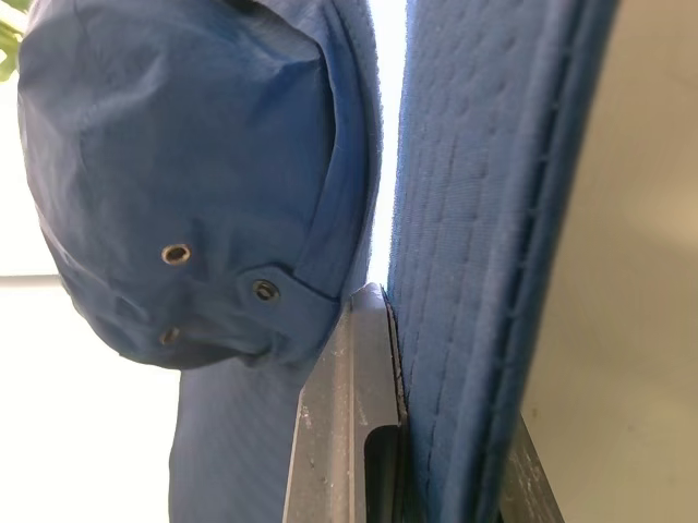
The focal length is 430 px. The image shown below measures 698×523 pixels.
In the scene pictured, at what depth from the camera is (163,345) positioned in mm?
174

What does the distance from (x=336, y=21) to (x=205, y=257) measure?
8.4 cm

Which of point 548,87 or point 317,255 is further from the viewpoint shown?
point 317,255

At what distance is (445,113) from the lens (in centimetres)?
6.8

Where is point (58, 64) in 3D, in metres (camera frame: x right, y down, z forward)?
(-0.087, -0.060, 0.127)

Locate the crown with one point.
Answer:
(164, 163)

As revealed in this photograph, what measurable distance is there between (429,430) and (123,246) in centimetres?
12.0

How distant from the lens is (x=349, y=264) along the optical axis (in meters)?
0.142

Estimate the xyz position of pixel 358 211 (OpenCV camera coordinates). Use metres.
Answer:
(0.003, -0.016, 0.135)

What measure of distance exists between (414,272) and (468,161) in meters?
0.020

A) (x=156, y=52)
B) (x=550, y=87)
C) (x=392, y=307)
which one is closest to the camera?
(x=550, y=87)

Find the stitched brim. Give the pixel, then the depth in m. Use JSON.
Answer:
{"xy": [480, 219], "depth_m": 0.059}

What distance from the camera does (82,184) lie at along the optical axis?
0.130m

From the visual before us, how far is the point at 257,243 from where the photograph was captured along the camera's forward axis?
142 mm

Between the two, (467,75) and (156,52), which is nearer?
(467,75)

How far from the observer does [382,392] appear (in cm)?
6.6

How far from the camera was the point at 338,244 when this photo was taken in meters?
0.139

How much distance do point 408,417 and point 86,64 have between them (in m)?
0.134

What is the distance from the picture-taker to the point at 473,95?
0.203 ft
